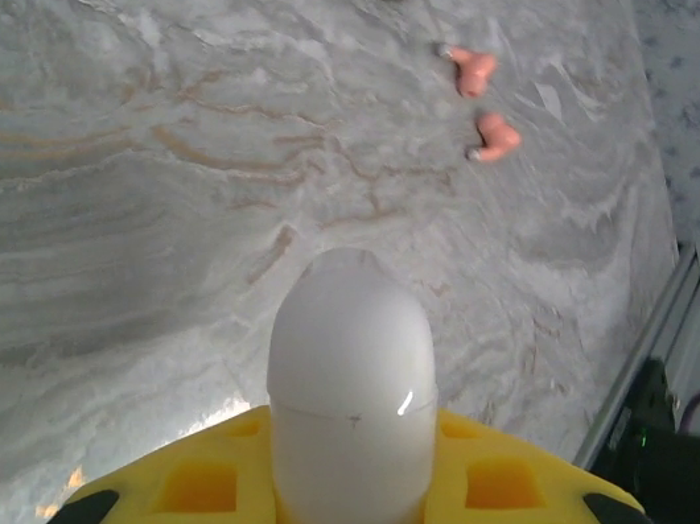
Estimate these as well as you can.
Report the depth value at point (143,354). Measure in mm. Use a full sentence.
The camera sees point (143,354) at a depth of 130 millimetres.
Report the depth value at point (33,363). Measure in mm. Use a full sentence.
The camera sees point (33,363) at a depth of 113 millimetres.
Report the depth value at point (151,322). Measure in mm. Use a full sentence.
The camera sees point (151,322) at a depth of 132 millimetres.
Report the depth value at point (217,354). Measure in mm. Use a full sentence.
The camera sees point (217,354) at a depth of 145 millimetres.
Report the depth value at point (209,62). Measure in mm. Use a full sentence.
The camera sees point (209,62) at a depth of 147 millimetres.
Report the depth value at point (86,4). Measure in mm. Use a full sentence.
The camera sees point (86,4) at a depth of 123 millimetres.
